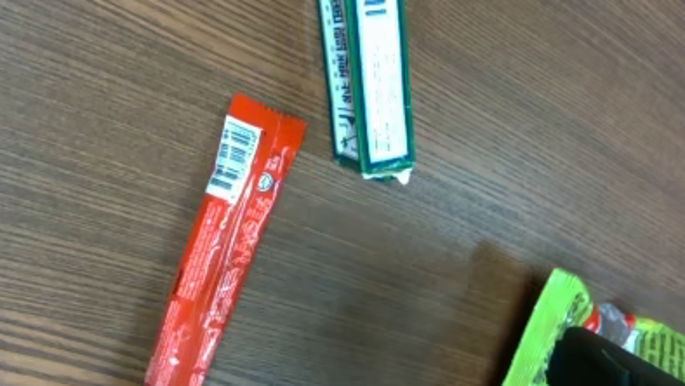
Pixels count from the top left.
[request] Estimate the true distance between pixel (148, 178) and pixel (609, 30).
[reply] 26.0 cm
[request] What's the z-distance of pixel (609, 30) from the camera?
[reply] 32.3 cm
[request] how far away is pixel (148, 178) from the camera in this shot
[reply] 21.9 cm
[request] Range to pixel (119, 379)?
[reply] 23.1 cm
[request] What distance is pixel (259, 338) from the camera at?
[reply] 25.9 cm
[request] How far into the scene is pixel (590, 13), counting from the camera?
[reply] 31.4 cm
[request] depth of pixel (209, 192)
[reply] 22.7 cm
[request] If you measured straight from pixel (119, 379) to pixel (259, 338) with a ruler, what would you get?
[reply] 6.3 cm
